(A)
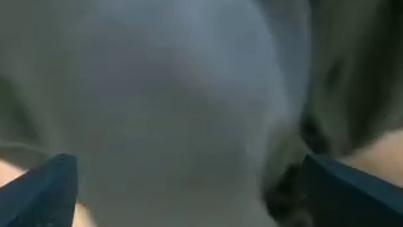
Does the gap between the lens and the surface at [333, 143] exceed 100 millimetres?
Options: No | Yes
Yes
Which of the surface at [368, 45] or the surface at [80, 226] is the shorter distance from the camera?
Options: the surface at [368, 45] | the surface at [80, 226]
the surface at [368, 45]
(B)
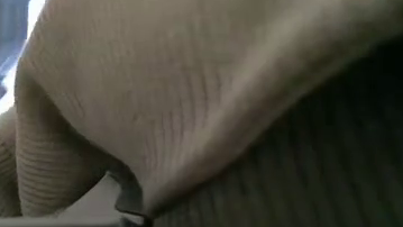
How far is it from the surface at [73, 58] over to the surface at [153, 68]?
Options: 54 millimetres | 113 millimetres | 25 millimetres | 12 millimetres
25 millimetres
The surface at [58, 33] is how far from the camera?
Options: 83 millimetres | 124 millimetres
83 millimetres
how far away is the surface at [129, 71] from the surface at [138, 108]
8 millimetres
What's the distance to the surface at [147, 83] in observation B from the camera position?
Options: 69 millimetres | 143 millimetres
69 millimetres
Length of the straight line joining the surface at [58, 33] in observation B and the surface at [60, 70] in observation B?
9 millimetres
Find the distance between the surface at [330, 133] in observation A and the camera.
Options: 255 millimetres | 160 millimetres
255 millimetres
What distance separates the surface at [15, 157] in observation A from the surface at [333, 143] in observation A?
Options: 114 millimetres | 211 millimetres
211 millimetres
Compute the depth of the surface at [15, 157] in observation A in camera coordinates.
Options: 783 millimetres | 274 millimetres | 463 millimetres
274 millimetres
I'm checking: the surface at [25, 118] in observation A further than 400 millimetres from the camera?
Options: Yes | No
No
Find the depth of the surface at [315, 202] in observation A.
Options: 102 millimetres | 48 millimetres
102 millimetres
